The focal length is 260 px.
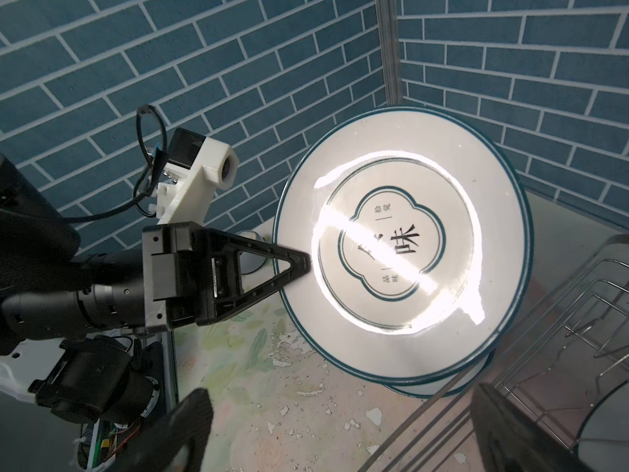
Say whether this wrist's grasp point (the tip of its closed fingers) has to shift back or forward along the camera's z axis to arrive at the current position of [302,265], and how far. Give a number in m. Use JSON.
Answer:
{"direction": "forward", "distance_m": 0.111}

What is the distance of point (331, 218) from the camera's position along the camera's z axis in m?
0.202

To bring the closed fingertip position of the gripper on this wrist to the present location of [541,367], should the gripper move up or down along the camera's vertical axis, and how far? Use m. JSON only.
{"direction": "down", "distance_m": 0.098}

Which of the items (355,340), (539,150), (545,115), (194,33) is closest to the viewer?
(355,340)

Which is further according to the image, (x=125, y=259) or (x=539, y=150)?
(x=539, y=150)

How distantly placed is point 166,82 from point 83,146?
7.16 inches

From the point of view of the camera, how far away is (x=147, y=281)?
15.6cm

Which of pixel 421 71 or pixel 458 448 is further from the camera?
pixel 421 71

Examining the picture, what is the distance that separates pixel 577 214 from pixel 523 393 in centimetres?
32.1

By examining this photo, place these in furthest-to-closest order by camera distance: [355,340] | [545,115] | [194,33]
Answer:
[194,33], [545,115], [355,340]

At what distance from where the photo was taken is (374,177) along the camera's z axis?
7.43 inches

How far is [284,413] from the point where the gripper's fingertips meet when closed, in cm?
33.3

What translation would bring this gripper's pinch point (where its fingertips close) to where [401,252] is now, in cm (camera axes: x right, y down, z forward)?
(5.4, -4.3, 8.8)

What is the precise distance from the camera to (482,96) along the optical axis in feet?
1.688

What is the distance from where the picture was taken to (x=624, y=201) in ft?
1.242

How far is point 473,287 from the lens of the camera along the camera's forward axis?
6.09 inches

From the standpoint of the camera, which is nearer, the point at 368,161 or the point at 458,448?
the point at 368,161

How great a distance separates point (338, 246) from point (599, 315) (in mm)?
388

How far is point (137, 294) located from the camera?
0.177 meters

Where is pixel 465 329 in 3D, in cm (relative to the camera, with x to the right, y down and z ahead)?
(9.4, 5.4, 15.4)

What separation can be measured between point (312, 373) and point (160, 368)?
269 mm

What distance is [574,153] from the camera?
412mm

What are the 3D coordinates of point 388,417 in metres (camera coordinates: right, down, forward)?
(0.094, 0.216, 0.322)

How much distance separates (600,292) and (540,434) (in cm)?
43.5

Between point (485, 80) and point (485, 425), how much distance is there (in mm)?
605

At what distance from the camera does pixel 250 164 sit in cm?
66.3

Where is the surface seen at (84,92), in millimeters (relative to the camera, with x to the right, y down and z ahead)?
(-378, -222, 486)
